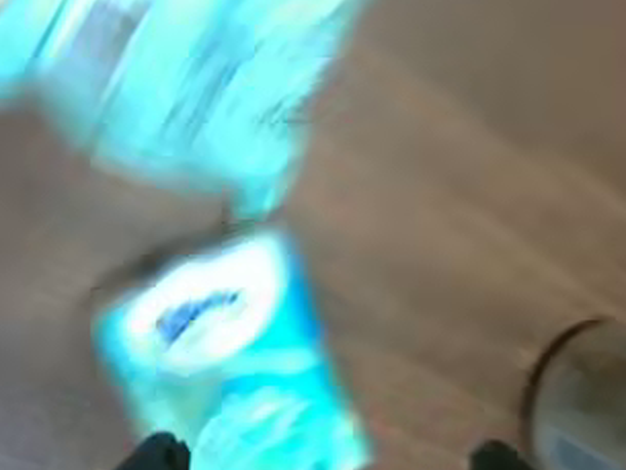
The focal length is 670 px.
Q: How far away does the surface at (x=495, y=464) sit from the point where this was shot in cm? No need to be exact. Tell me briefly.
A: Roughly 8 cm.
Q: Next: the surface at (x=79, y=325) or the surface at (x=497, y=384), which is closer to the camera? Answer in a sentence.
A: It's the surface at (x=79, y=325).
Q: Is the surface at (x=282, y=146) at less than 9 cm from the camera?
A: no
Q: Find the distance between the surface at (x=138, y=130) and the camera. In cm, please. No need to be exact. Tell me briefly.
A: 17 cm from the camera.
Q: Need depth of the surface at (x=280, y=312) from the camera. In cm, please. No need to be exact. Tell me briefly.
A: 17 cm, roughly.
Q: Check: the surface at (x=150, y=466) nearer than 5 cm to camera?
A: no
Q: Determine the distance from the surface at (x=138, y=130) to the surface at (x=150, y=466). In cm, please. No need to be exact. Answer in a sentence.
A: That's roughly 11 cm.
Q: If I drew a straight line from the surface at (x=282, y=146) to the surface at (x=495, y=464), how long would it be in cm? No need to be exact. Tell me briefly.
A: Close to 11 cm.
